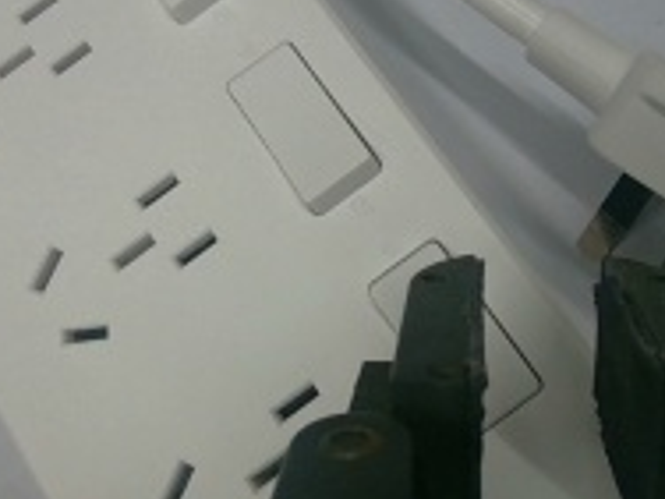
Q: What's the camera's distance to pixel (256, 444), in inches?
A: It's roughly 4.9 in from the lens.
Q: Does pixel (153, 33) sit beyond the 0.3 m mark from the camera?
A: No
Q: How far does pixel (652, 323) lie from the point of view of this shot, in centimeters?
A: 7.7 cm.
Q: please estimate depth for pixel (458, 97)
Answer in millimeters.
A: Maybe 152 mm.
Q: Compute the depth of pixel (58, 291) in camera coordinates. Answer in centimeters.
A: It's 14.1 cm away.
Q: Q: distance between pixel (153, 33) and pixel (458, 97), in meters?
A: Somewhere around 0.057 m.
